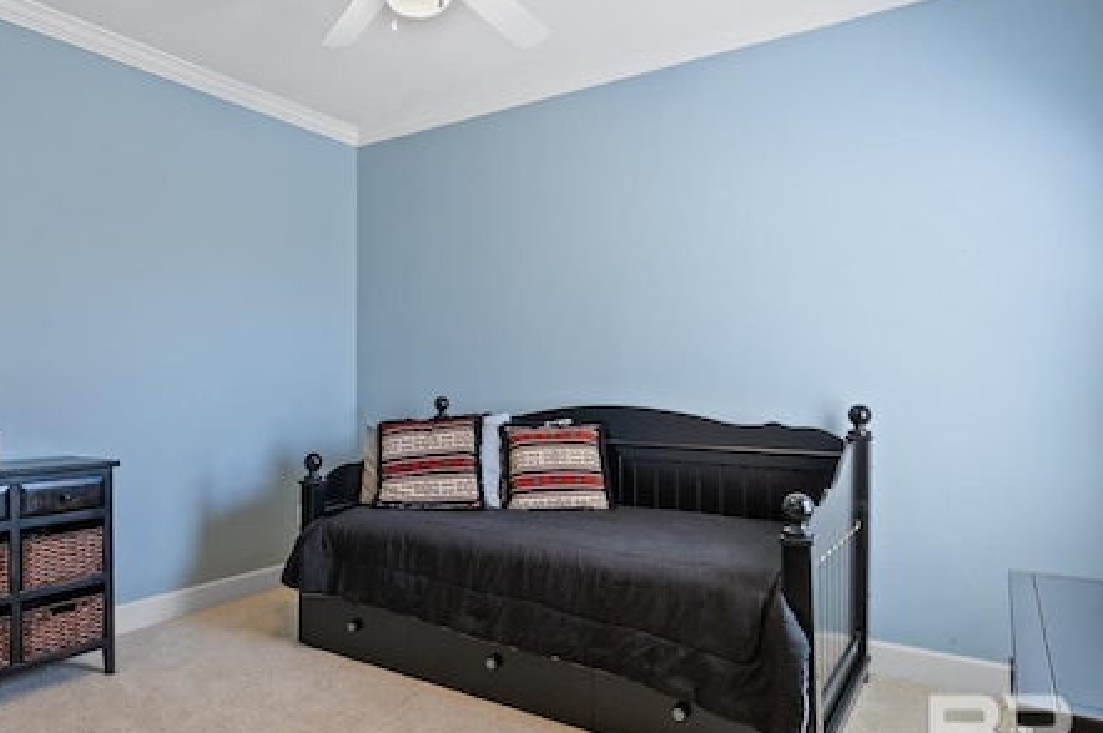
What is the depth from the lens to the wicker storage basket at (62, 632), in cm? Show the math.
Edge pixels: (20, 637), (105, 619)
Physical size across the line of sight ~ 31.5 cm
Size in pixels = sqrt((105 - 20)**2 + (637 - 619)**2) = 87 px
Focal length ~ 760 px
Depth = focal length * physical size / size in pixels = 760 * 31.5 / 87 = 275.2 cm
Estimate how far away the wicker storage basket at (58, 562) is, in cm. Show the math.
Edge pixels: (21, 558), (105, 558)
Physical size across the line of sight ~ 30.5 cm
Size in pixels = 105 - 21 = 84 px
Depth = focal length * physical size / size in pixels = 760 * 30.5 / 84 = 276.0 cm
